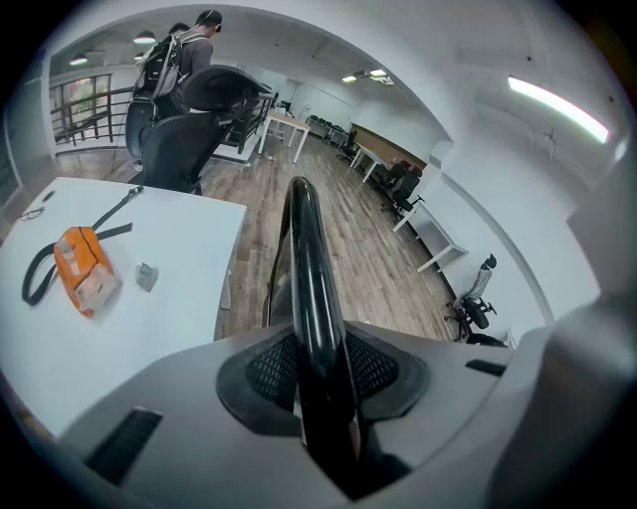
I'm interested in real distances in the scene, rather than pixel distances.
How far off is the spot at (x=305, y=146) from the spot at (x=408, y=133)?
3.03 metres.
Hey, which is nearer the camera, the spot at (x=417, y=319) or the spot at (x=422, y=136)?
The spot at (x=417, y=319).
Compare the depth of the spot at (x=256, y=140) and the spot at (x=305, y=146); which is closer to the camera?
The spot at (x=256, y=140).
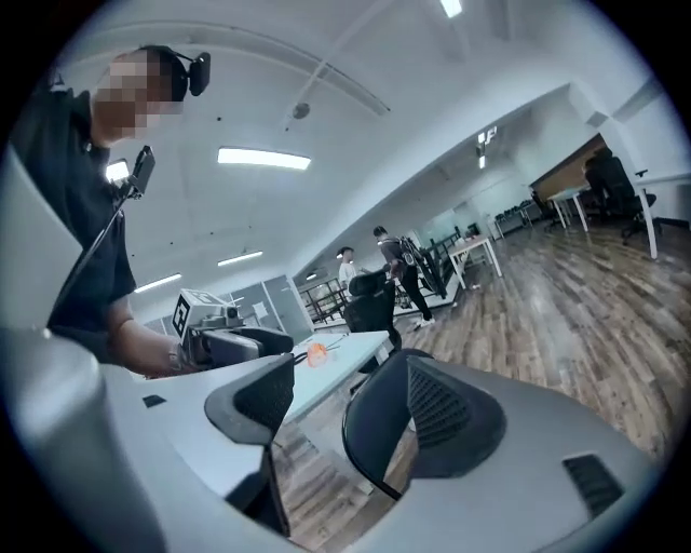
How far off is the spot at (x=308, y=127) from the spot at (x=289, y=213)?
2.72 metres.
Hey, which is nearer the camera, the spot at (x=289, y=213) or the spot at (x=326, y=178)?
The spot at (x=326, y=178).
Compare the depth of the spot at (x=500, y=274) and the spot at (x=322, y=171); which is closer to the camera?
The spot at (x=500, y=274).
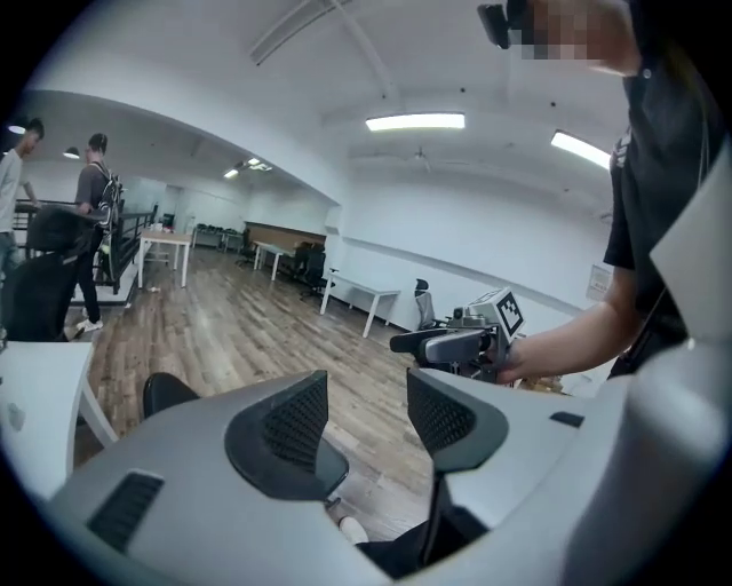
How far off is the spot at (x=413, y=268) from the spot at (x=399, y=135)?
2.36 metres.
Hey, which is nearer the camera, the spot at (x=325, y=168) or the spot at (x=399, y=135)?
The spot at (x=399, y=135).
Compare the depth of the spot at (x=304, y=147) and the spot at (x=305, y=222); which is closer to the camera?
The spot at (x=304, y=147).
